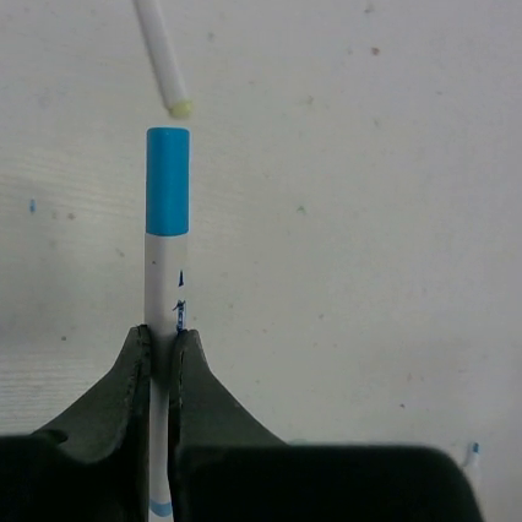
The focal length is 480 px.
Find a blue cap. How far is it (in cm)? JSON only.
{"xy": [164, 204], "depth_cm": 12.1}
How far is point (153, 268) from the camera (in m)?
0.130
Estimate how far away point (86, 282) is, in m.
0.234
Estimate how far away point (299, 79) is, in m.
0.291
